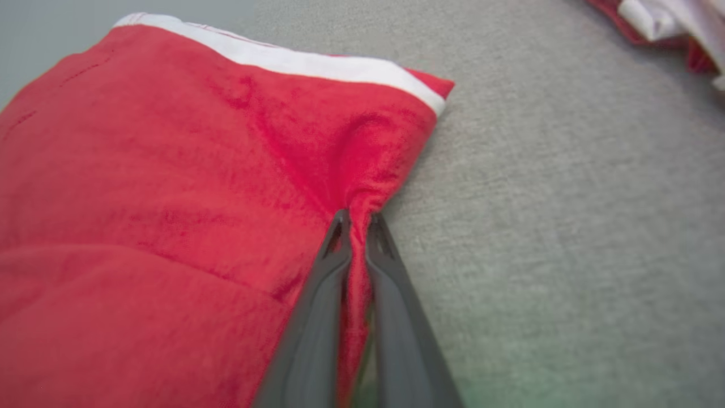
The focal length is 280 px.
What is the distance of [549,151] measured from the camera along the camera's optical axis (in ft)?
0.321

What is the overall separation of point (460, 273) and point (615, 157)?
68 millimetres

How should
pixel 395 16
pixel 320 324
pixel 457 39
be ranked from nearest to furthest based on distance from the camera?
pixel 320 324, pixel 457 39, pixel 395 16

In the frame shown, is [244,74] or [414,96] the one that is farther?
[244,74]

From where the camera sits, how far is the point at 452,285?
8.2cm

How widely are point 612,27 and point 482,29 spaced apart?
2.29 inches

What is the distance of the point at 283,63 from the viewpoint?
0.123 meters

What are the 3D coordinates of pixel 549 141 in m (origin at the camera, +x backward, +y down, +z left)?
(-0.100, -0.021, -0.068)

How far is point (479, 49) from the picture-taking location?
135 mm

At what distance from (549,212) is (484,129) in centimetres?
4.0

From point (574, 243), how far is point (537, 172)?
1.03 inches

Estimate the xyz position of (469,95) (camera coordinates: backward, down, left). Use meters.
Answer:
(-0.119, -0.045, -0.047)

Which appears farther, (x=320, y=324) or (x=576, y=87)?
(x=576, y=87)

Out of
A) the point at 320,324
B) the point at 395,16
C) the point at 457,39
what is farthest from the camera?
the point at 395,16

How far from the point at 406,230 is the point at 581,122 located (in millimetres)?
77

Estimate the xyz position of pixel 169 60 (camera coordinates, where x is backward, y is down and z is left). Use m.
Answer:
(-0.121, -0.062, 0.085)

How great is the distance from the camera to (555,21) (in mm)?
135

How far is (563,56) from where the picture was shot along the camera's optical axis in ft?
0.395

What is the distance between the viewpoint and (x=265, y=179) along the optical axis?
10.6cm

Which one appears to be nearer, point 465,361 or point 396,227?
point 465,361

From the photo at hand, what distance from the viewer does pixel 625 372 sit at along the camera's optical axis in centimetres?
6.4

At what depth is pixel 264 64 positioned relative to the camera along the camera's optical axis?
0.124 metres

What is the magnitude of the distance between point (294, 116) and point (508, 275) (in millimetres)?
91
